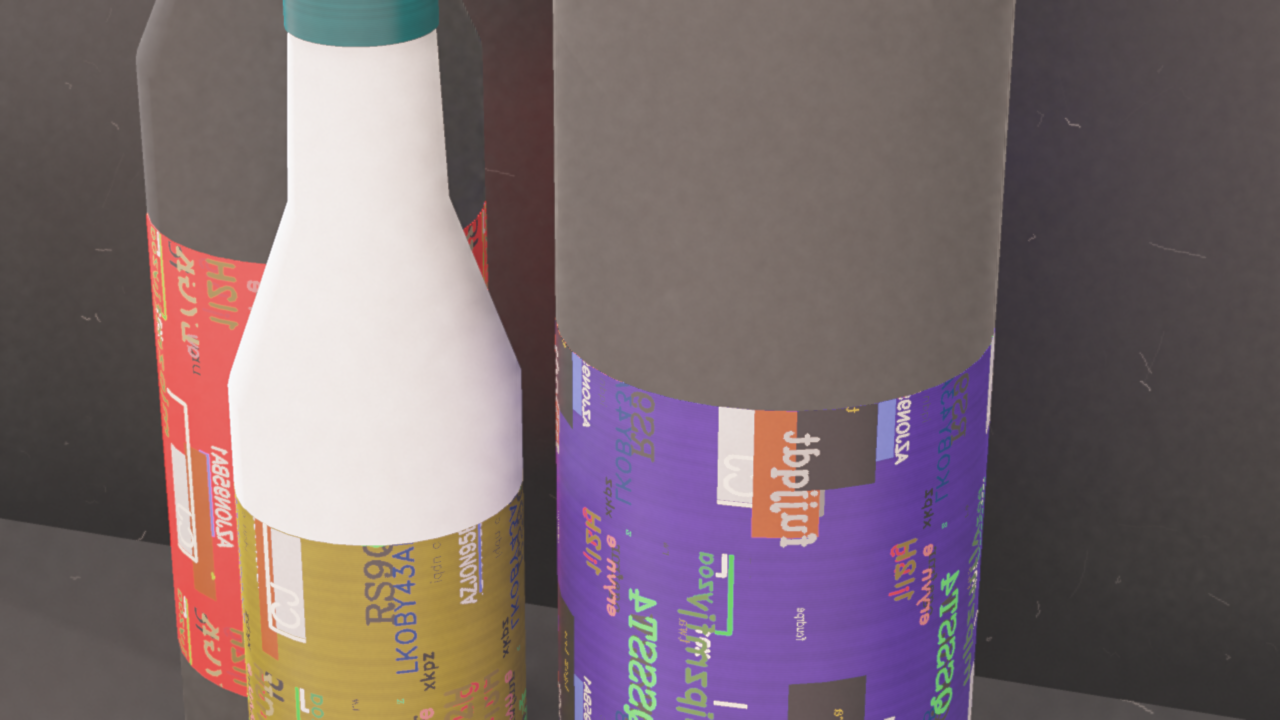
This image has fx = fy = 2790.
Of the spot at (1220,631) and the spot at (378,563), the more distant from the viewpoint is the spot at (1220,631).
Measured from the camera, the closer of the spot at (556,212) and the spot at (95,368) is the spot at (556,212).
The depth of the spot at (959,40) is 19.9 inches.
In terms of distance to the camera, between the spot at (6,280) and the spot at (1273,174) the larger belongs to the spot at (6,280).
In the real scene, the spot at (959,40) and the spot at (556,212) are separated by 3.6 inches, point to point.
